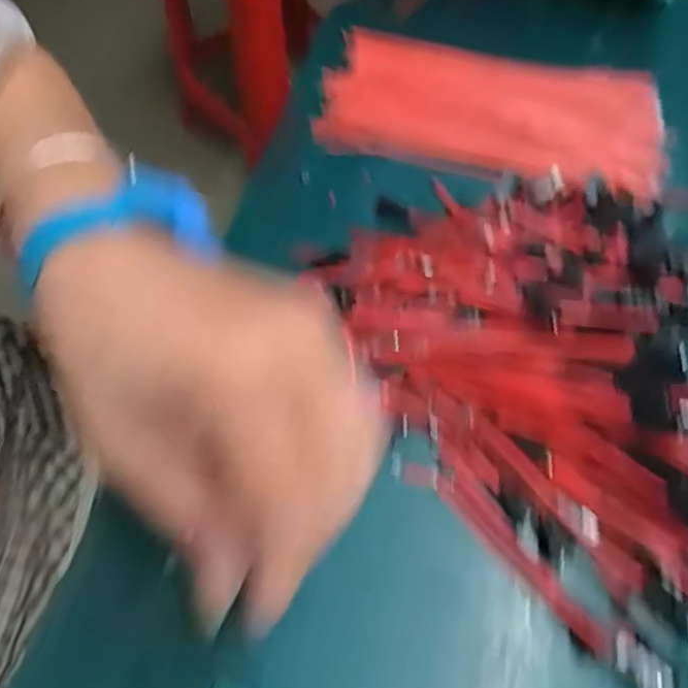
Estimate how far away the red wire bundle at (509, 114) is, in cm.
33.9
